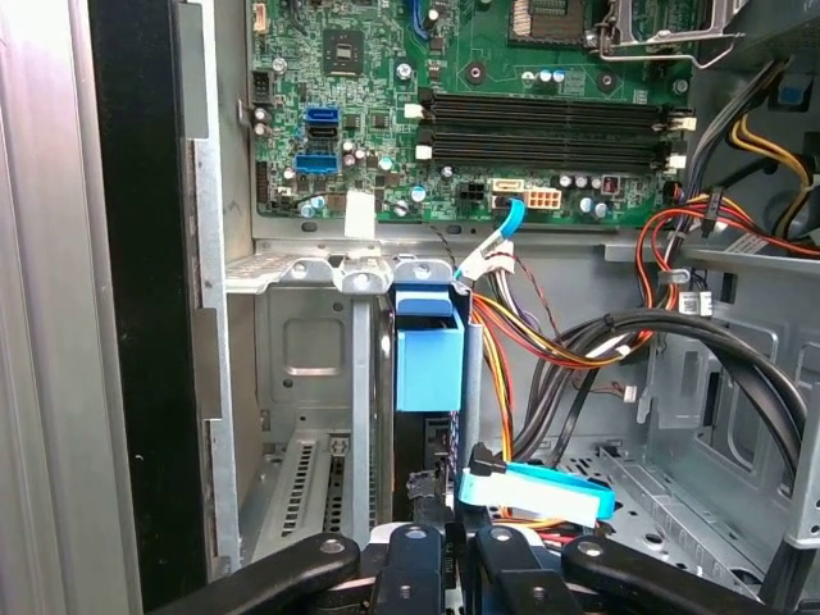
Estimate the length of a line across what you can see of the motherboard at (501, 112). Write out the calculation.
True span ≈ 23.9 cm
Edges: (253, 112), (688, 112)
Span in pixels = 688 - 253 = 435 px
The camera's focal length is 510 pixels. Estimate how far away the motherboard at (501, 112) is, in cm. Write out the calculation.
Depth = focal length * true span / span in pixels = 510 * 23.9 / 435 = 28.0 cm
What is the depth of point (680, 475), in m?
0.302
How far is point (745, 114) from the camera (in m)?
0.281
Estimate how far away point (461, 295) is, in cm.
16.1
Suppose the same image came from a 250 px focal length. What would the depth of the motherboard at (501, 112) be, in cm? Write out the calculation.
Depth = focal length * true span / span in pixels = 250 * 23.9 / 435 = 13.7 cm
